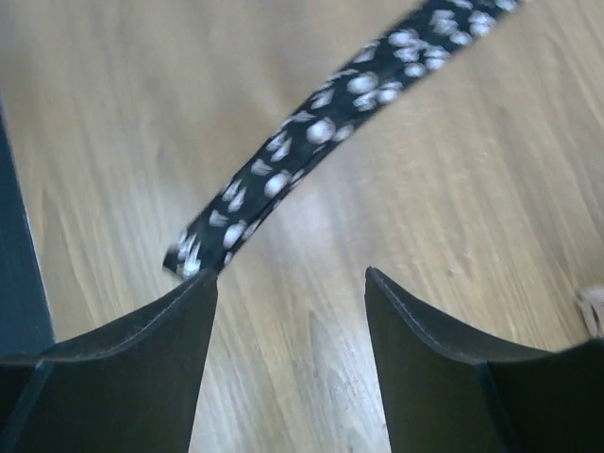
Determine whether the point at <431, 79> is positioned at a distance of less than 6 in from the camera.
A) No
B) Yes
A
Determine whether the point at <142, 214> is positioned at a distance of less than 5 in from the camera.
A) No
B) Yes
A
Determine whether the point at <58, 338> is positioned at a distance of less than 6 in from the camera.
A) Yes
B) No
B
